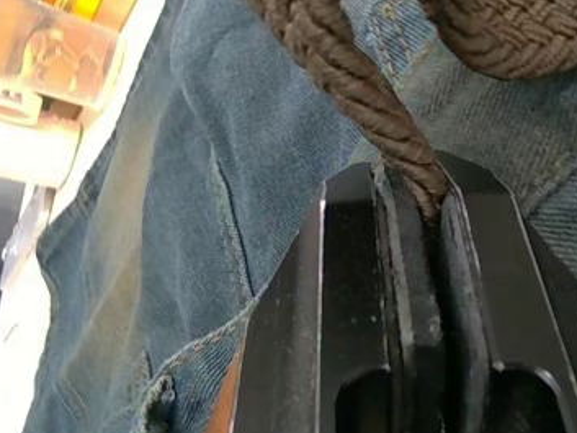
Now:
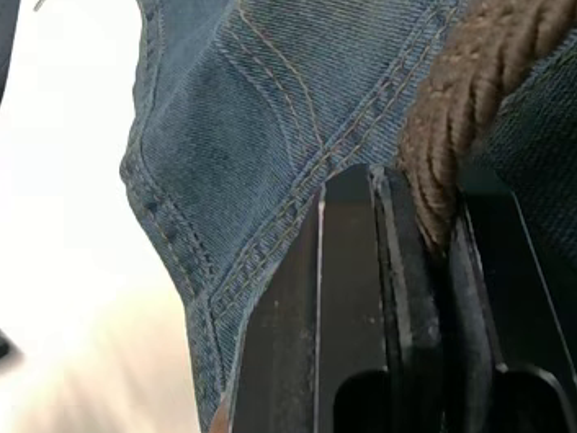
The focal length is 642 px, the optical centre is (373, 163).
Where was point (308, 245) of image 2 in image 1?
on the gripper
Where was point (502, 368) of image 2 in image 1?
on the gripper
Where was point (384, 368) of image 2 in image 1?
on the gripper
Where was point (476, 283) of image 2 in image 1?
on the gripper
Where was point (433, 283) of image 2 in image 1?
on the gripper
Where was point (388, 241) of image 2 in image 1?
on the gripper
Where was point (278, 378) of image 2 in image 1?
on the gripper
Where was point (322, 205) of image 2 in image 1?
on the gripper
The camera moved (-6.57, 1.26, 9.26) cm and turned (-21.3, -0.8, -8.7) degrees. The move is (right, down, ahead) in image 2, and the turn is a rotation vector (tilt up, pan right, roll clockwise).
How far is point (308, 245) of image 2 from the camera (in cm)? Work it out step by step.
Same point in image 1: it moves with the camera, so can't triangulate
Depth ~ 7.0 cm
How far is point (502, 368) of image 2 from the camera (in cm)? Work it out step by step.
Same point in image 1: it moves with the camera, so can't triangulate
Depth ~ 5.7 cm
